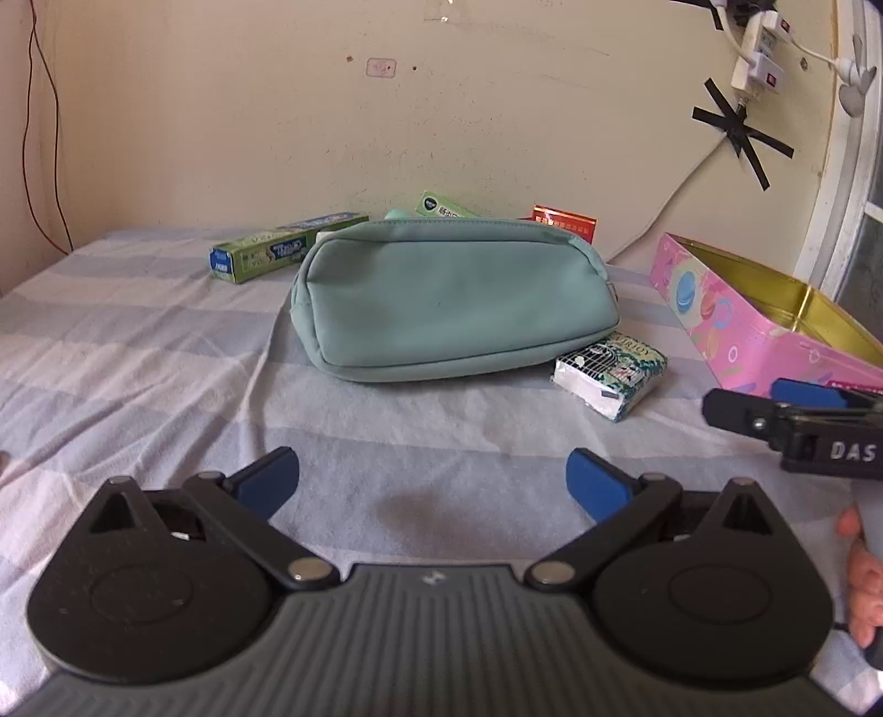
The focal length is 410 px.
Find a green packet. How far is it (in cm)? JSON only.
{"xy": [444, 205], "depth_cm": 41.4}
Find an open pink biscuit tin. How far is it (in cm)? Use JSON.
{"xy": [761, 320], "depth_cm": 23.8}
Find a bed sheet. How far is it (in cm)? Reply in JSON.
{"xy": [138, 342], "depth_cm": 24.7}
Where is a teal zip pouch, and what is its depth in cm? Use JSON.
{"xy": [457, 304], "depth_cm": 25.3}
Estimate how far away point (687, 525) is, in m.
0.080
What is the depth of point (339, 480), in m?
0.180
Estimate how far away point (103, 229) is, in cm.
46.9
